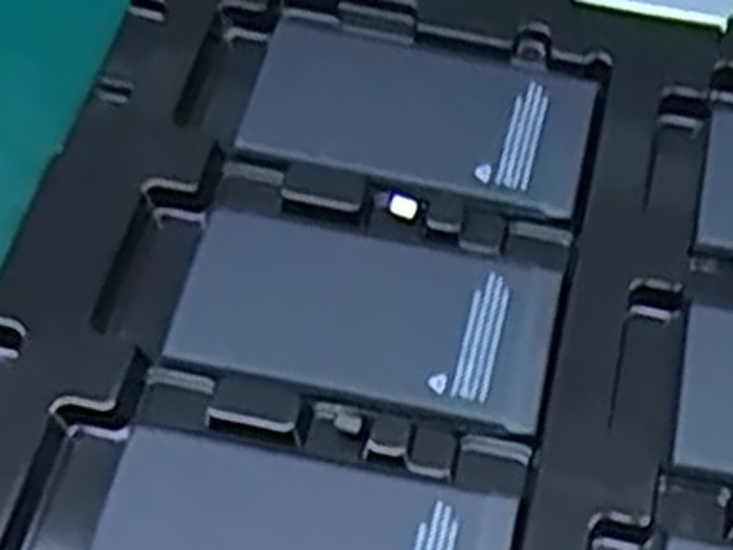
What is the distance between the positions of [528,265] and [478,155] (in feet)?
0.111

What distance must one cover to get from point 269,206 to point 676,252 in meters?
0.102

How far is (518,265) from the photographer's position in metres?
0.301

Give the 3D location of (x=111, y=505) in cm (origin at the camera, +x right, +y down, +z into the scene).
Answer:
(-5.5, 5.0, 27.4)

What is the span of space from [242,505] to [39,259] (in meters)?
0.078

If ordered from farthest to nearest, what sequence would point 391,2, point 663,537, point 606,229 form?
point 391,2, point 606,229, point 663,537

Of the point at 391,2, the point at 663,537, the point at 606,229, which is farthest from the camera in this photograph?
the point at 391,2

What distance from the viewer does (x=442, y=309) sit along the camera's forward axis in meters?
0.295

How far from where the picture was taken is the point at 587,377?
28.2 cm

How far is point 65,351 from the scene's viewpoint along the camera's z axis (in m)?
0.288

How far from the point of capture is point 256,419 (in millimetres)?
280

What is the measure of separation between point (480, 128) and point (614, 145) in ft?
0.115

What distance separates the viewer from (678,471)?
27.4 centimetres

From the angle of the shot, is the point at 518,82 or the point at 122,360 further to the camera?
the point at 518,82

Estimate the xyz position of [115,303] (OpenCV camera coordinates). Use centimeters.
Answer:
(-5.9, 0.7, 29.8)

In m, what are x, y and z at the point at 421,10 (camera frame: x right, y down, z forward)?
(0.015, -0.073, 0.335)

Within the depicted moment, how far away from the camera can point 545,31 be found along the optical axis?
0.328 meters

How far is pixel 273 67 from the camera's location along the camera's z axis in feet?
1.089

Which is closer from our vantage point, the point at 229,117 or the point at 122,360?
the point at 122,360

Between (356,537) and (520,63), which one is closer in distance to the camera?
(356,537)

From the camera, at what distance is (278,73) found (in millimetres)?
330

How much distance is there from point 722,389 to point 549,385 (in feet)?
0.137

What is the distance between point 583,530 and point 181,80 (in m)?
0.155
